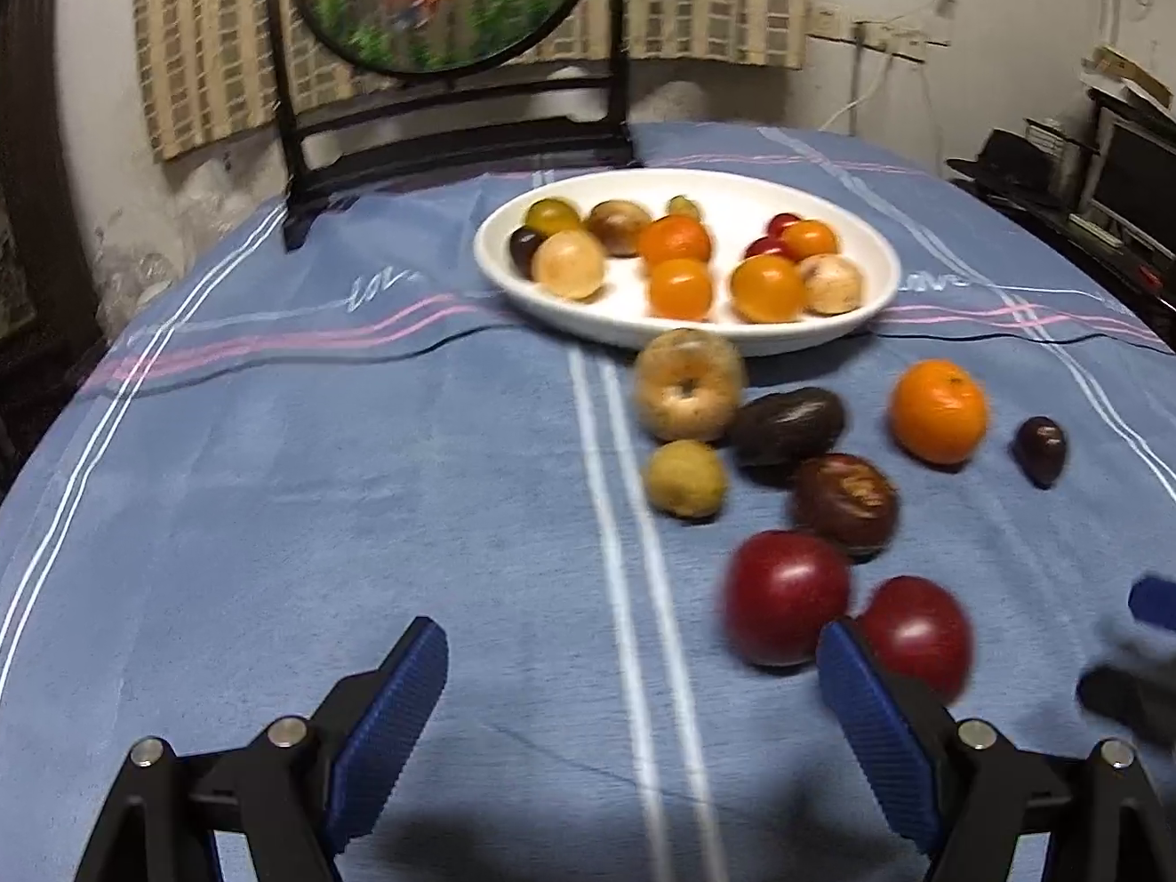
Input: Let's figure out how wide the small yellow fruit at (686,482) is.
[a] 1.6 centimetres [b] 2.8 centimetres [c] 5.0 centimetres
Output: [b]
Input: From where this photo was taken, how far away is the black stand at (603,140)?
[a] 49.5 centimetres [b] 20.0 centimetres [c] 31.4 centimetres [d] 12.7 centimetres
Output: [a]
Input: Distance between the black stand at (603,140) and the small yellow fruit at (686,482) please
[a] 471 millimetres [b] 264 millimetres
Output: [a]
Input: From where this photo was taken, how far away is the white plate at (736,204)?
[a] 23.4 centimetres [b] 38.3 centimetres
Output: [b]
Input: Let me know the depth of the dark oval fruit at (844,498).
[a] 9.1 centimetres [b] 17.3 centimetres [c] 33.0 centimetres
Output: [b]
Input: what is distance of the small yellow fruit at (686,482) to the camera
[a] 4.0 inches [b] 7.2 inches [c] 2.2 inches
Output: [b]
